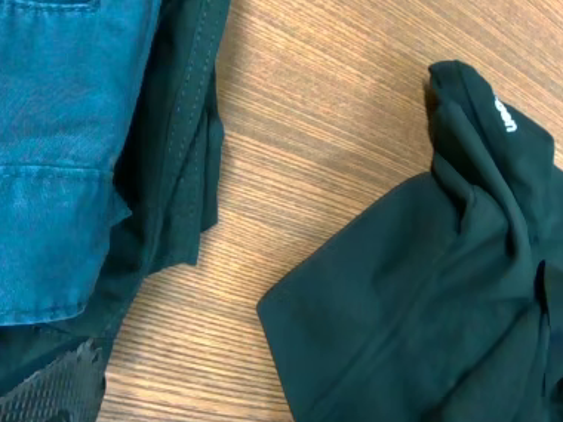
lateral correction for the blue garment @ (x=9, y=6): Left
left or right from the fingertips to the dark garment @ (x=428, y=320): Right
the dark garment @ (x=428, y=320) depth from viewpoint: 26.7 cm
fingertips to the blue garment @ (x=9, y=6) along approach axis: 7.4 cm
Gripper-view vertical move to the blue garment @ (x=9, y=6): Up
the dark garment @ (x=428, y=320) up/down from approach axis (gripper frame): Down: 11.0 cm
